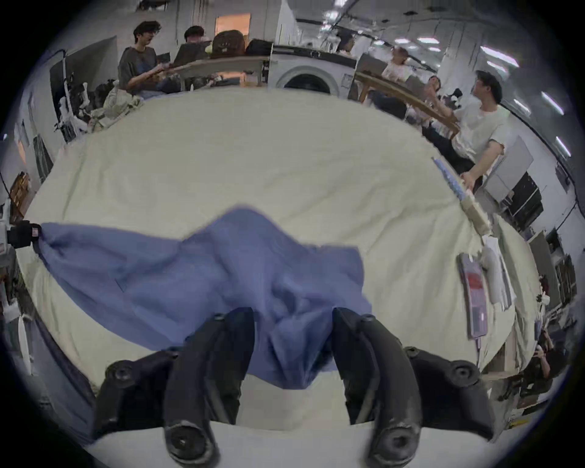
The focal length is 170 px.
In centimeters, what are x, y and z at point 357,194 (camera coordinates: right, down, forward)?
(10.3, -6.2, 25.6)

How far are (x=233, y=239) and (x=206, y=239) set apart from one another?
1.56 inches

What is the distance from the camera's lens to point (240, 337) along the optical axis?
0.12 m

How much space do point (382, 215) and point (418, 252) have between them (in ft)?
0.26

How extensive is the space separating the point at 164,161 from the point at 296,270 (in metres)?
0.30

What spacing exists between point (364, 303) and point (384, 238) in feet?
0.30

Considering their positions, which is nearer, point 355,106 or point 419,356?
point 419,356

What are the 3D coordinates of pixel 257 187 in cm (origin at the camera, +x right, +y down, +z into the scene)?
(-4.9, -6.6, 23.4)

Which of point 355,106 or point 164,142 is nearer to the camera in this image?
point 164,142

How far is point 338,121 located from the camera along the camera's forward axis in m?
0.43

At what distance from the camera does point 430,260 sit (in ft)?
0.69

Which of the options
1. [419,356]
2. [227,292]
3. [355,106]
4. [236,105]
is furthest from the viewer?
[355,106]

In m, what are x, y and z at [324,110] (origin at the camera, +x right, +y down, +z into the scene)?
(0.107, -0.413, 0.479)

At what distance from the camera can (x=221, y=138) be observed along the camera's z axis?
0.978ft

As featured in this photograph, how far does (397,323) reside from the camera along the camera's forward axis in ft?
0.52

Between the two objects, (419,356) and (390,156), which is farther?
(390,156)

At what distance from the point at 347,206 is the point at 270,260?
13.4 cm

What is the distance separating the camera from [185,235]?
18.0cm

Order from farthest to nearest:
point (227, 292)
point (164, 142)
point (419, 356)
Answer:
1. point (164, 142)
2. point (227, 292)
3. point (419, 356)

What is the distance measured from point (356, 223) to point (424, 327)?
0.17 m

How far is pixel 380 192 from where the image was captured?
0.885ft

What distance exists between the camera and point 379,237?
8.51 inches

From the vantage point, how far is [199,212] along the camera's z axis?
0.653 feet
